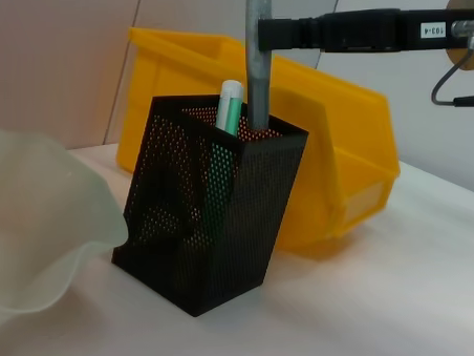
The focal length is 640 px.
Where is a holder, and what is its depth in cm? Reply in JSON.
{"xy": [208, 218], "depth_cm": 36.1}
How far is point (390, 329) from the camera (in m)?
0.425
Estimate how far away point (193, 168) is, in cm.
36.5
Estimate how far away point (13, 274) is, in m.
0.348
